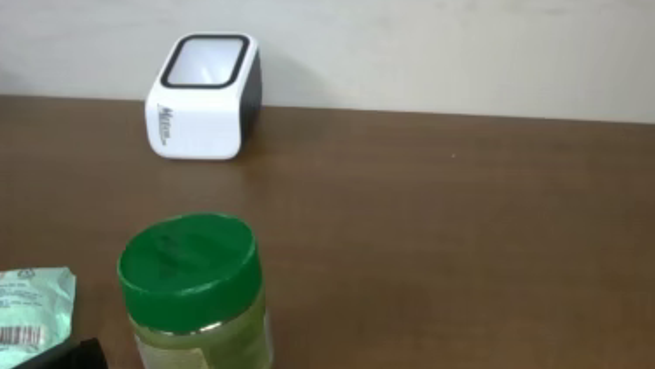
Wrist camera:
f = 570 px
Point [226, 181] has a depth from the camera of 51.8 centimeters.
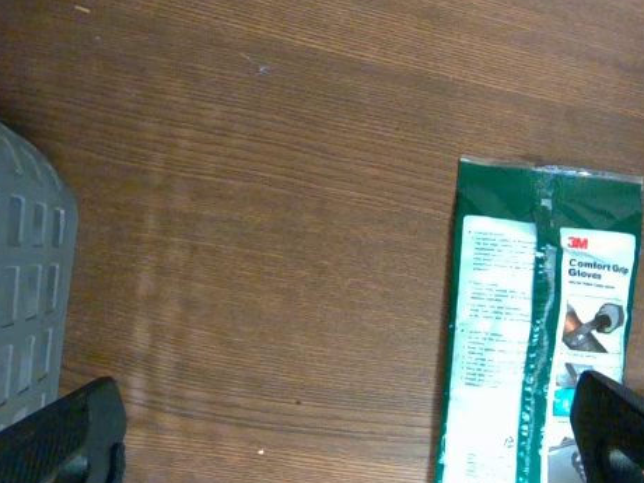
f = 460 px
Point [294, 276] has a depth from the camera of 32.0 centimeters.
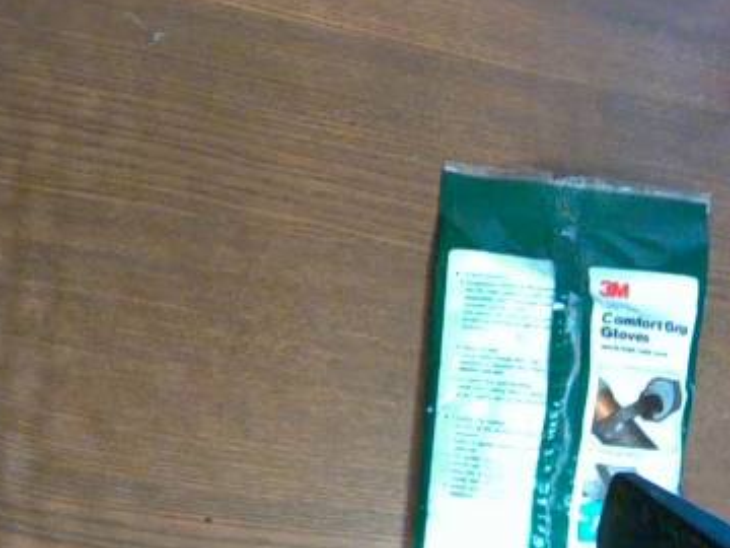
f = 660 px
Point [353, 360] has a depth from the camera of 32.6 centimeters.
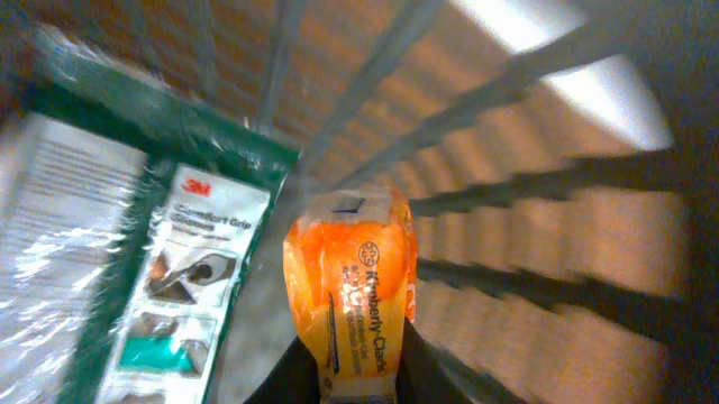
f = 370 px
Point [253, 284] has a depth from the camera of 26.4 centimeters.
